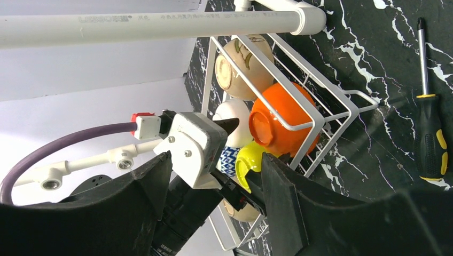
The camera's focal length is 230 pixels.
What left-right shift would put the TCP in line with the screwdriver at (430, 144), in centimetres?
20.2 cm right, more or less.
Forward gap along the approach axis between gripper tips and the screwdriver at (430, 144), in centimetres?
Close to 4.5 cm.
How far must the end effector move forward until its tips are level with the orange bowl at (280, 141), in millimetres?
101 mm ahead.
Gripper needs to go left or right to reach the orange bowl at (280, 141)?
Right, that's it.
